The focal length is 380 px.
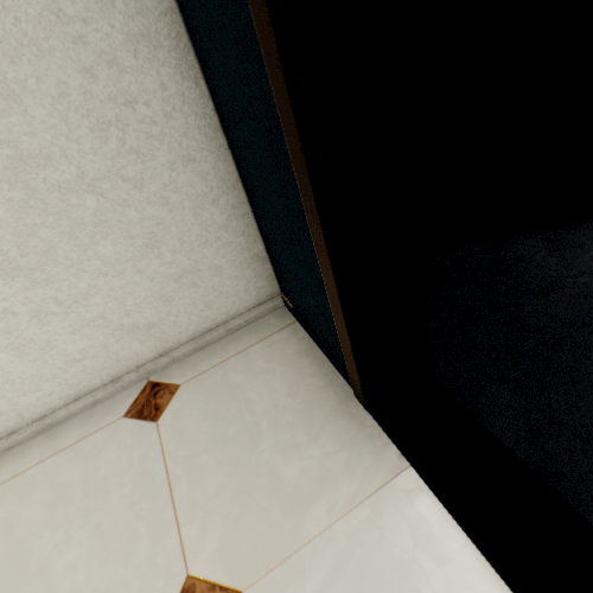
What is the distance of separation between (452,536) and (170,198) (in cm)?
128

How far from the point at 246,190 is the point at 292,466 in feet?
3.11

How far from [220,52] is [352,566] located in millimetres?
1302

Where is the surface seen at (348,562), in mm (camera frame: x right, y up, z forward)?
(127, -638, 965)

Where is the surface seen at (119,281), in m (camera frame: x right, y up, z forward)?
(-0.63, 0.06, 1.39)

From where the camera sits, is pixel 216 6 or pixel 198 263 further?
pixel 198 263

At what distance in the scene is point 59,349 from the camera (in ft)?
4.69

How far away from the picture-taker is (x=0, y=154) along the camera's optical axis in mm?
1073

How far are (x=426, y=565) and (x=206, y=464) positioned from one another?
27.0 inches

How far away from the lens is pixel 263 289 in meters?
1.68

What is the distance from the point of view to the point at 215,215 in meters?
1.42

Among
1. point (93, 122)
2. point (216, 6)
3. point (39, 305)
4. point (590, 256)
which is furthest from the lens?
point (590, 256)

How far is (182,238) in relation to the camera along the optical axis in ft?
4.63

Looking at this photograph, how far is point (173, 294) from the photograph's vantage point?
1510 millimetres

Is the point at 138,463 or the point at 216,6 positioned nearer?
the point at 216,6

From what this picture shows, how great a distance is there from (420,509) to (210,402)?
788mm

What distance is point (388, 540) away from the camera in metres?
0.97

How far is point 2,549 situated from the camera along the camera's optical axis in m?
1.24

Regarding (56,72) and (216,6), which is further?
(56,72)

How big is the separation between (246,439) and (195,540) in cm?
29

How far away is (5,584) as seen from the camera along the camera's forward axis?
1.17 m

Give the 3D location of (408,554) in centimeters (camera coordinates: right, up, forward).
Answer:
(27, -61, 94)

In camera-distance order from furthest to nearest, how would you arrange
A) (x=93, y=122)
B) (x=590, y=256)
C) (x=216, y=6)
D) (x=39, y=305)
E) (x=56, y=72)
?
(x=590, y=256) > (x=39, y=305) > (x=93, y=122) > (x=56, y=72) > (x=216, y=6)
